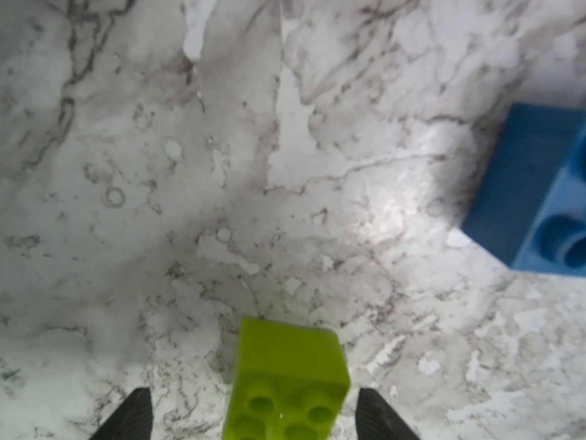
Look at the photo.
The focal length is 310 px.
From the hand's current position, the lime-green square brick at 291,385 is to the right.
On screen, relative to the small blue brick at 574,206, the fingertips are lower.
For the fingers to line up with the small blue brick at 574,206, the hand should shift 2.7 in right.
